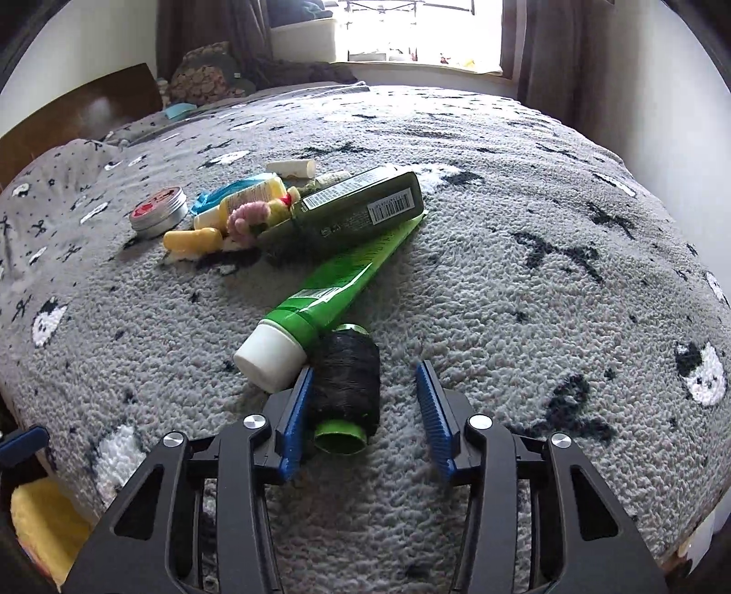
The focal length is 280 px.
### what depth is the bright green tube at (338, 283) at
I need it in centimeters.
around 14.0 centimeters

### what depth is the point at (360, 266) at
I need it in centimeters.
around 15.0 centimeters

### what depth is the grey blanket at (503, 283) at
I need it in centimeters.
around 15.4 centimeters

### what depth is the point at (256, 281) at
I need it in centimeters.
around 16.8 centimeters

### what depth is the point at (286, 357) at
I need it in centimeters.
around 10.9 centimeters

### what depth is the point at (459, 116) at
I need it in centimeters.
around 45.1 centimeters

